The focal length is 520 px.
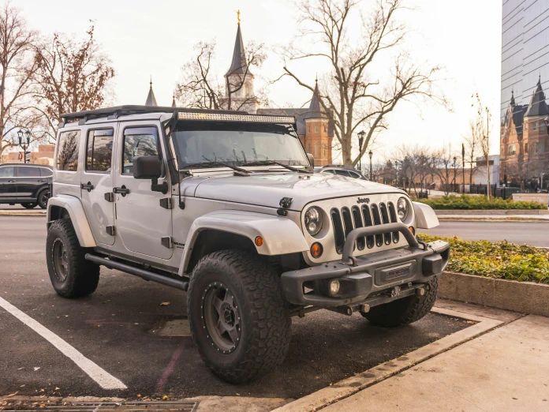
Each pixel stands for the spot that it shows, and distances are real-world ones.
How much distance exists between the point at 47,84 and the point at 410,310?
38.7 meters

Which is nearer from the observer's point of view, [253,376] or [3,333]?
[253,376]

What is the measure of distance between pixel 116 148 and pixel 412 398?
13.4 feet

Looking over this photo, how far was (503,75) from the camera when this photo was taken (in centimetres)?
6819

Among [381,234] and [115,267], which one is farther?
[115,267]

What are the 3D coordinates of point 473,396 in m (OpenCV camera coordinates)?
(1.46, 1.39, 3.77)

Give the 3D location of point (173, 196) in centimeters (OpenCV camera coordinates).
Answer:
(-97, -9, 501)

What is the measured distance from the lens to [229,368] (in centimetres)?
406

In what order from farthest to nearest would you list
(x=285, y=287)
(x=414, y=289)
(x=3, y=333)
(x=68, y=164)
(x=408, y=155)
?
(x=408, y=155) > (x=68, y=164) > (x=3, y=333) > (x=414, y=289) > (x=285, y=287)

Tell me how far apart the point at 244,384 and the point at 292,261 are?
1047mm

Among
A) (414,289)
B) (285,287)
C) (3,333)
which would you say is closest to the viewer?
(285,287)

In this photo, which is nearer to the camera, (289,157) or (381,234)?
(381,234)

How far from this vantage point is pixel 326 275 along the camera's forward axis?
3.84 m

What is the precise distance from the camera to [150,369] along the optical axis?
4.48 meters

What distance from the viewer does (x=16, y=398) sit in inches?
155

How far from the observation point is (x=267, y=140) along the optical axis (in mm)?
5693

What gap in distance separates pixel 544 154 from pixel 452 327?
53546 mm

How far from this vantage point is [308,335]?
5.37 metres

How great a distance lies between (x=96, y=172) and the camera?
246 inches

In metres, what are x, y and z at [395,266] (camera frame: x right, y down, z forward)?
(1.00, 0.50, 4.26)

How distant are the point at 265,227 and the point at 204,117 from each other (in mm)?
1888

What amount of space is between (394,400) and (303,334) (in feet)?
5.83

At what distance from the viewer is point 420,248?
4.65 metres
